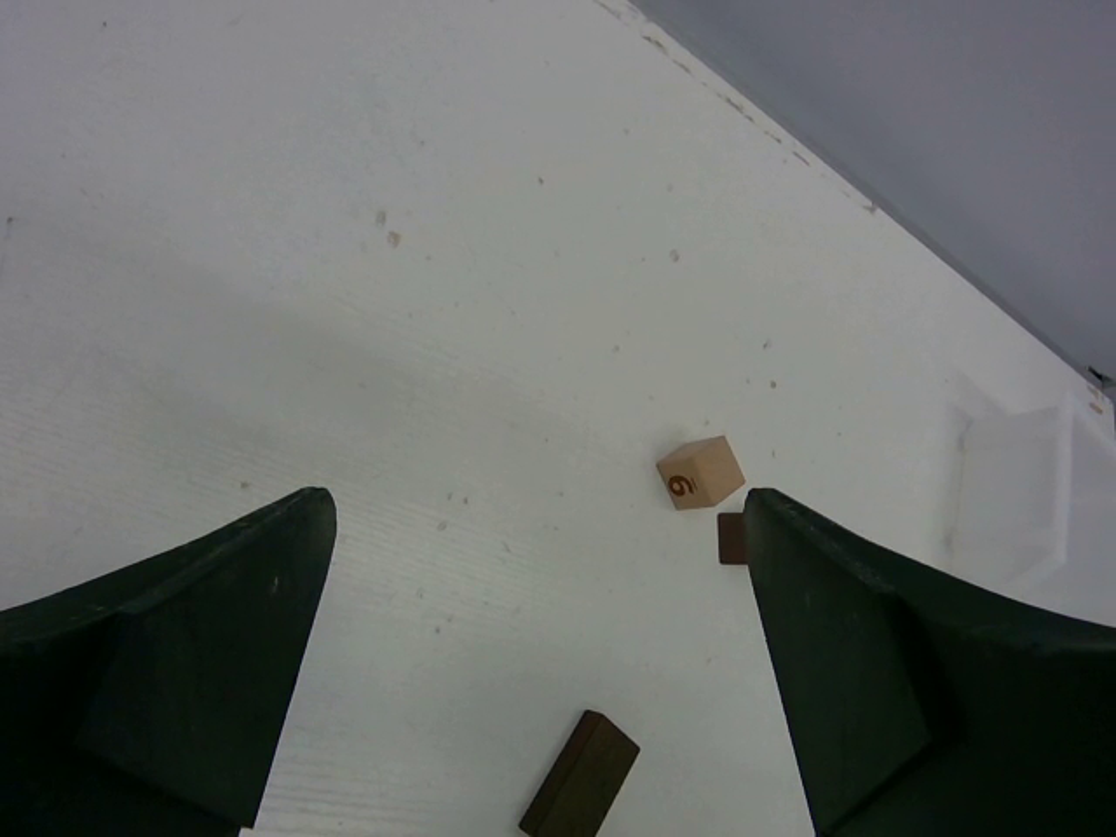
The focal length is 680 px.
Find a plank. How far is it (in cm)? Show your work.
Location: (579, 801)
Endpoints: (552, 767), (613, 802)
Size in pixels = sqrt((613 - 552)**2 + (802 - 767)**2) = 70 px
Actual size ~ 3.3 cm
Distance from the camera = focal length * actual size / size in pixels = 680 * 3.3 / 70 = 32.1 cm
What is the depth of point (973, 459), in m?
0.55
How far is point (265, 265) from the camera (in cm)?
28.9
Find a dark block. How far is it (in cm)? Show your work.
Location: (731, 539)
Endpoints: (730, 512), (733, 563)
Size in pixels = sqrt((733 - 730)**2 + (563 - 512)**2) = 51 px
Actual size ~ 2.9 cm
Distance from the camera = focal length * actual size / size in pixels = 680 * 2.9 / 51 = 38.7 cm
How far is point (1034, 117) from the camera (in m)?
0.50
